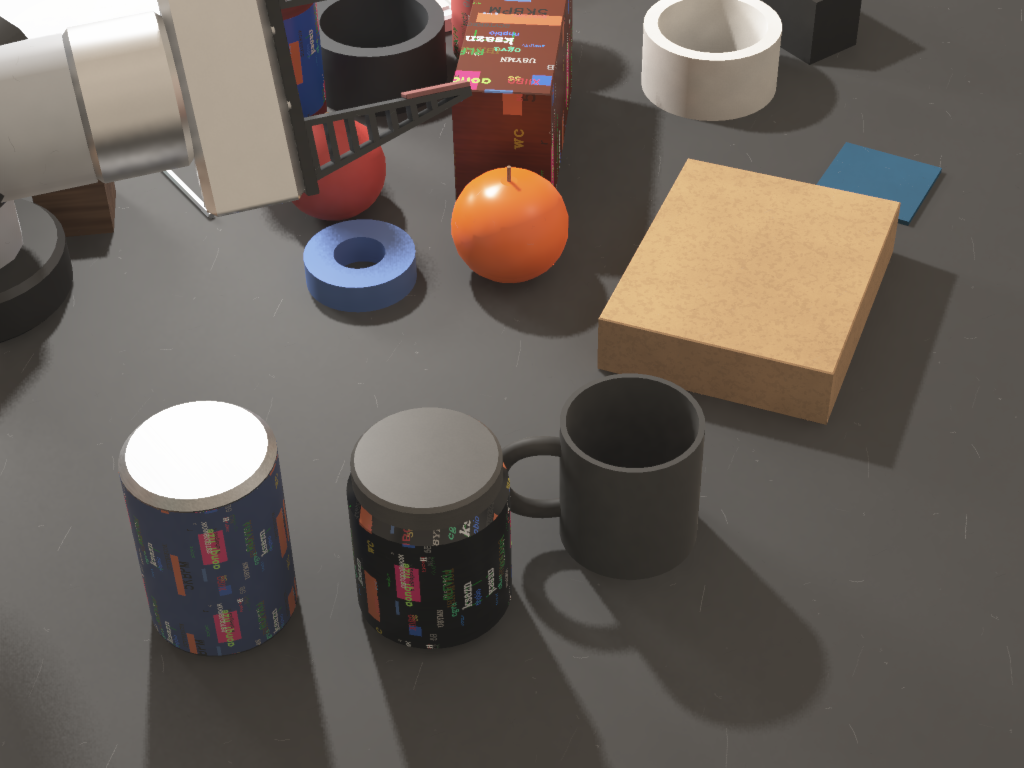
In this image, the depth of pixel 713,242 is roughly 1.06 m.
The range from the camera to the box @ 750,289 is 1.03 m.
Relative to the camera, pixel 375,481 sits at a depth of 0.83 m.
